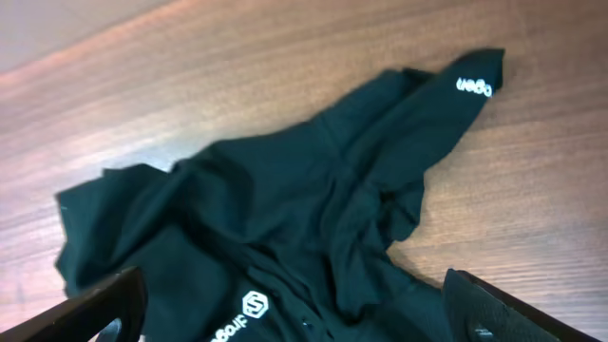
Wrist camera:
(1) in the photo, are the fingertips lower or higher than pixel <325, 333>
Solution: The fingertips are higher in the photo.
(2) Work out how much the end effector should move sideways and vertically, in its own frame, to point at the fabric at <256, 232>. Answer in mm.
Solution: Move the gripper 43 mm left and 103 mm down.
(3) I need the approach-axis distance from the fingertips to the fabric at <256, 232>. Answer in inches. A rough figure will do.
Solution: Roughly 7 in ahead of the tips.
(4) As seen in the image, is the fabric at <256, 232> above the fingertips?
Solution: Yes.
